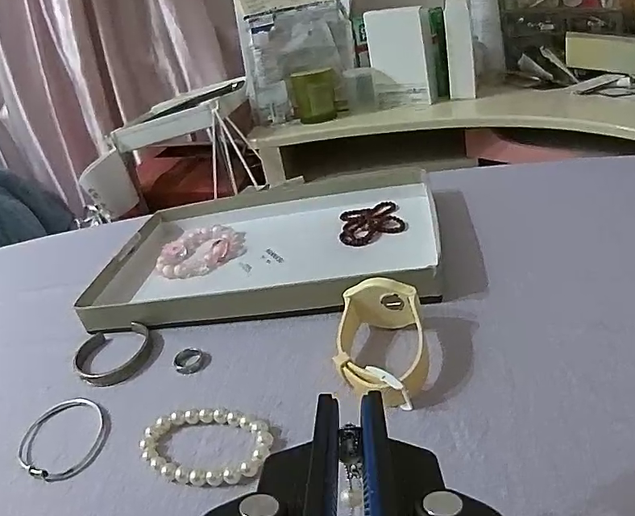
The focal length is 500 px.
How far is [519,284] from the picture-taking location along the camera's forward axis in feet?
1.080

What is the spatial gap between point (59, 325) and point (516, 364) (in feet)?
1.292

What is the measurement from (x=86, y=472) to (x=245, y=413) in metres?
0.107

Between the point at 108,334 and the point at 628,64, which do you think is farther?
the point at 628,64

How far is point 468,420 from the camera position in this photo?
238mm

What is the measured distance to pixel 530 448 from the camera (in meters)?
0.212

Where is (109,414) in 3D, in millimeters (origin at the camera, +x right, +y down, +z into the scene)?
(-141, 102, 302)

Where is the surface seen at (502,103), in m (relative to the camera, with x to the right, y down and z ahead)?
(0.330, -0.283, 0.827)

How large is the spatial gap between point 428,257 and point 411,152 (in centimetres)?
56.5

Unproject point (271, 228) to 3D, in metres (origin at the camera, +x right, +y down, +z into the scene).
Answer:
(-0.046, -0.030, 0.497)

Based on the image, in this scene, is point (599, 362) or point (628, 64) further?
point (628, 64)

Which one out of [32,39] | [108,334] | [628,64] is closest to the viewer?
[108,334]

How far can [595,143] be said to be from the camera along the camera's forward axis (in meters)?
0.709

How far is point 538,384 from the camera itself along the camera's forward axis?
246 mm

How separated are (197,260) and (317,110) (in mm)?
520

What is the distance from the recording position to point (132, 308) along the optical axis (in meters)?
0.370

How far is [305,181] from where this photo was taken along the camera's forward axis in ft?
2.977

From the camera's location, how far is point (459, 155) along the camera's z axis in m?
0.878

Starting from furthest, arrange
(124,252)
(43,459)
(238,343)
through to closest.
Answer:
(124,252) → (238,343) → (43,459)

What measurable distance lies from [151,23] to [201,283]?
99.7cm

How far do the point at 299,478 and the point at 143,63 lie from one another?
1301 mm

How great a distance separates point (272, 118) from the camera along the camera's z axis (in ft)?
2.933

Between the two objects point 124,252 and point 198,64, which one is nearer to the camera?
point 124,252
